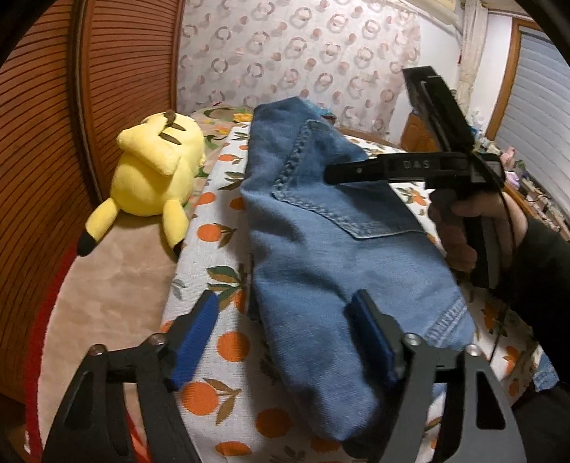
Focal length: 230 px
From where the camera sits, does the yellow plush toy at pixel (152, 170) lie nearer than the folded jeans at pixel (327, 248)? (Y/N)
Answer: N.
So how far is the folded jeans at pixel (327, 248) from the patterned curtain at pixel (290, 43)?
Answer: 210.4 cm.
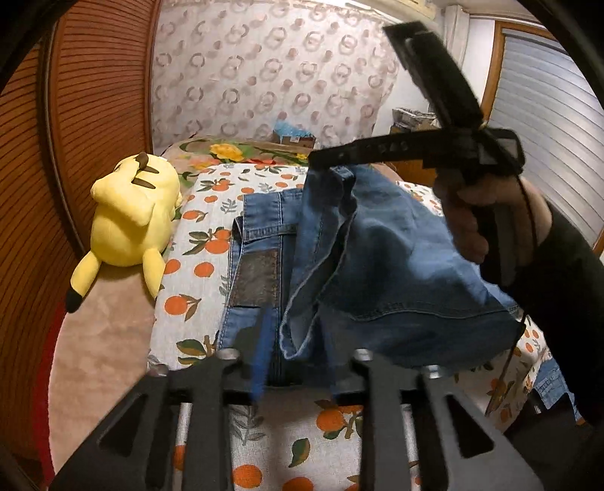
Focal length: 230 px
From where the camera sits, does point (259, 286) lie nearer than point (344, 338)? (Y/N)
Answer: N.
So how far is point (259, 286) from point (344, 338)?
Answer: 11.6 cm.
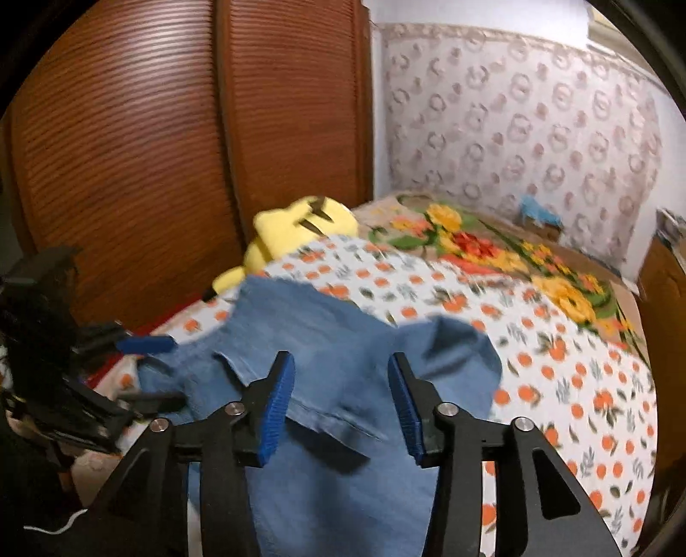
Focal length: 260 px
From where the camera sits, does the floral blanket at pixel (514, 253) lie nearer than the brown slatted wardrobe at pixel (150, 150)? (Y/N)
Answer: N.
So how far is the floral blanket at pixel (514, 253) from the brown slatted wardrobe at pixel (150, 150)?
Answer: 140.8 cm.
